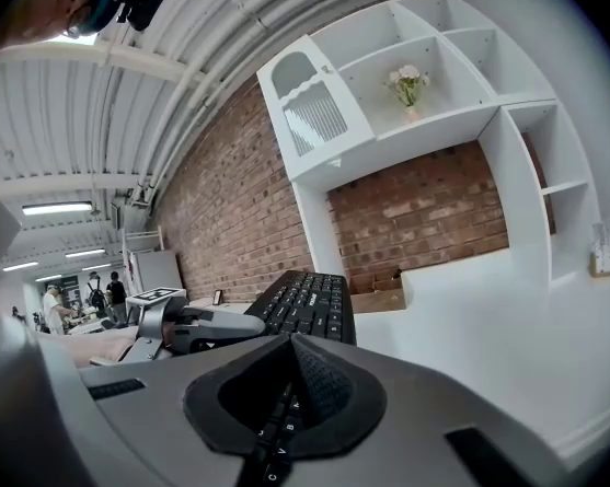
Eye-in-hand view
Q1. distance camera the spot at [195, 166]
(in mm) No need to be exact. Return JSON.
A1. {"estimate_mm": 1522}

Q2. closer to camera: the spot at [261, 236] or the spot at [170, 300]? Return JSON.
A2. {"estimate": "spot at [170, 300]"}

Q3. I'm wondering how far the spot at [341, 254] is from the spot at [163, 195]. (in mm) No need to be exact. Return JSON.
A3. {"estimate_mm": 2991}

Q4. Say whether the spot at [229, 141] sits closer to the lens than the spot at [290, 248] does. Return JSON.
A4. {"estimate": false}

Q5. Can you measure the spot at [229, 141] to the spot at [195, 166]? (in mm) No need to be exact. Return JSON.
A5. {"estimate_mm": 651}

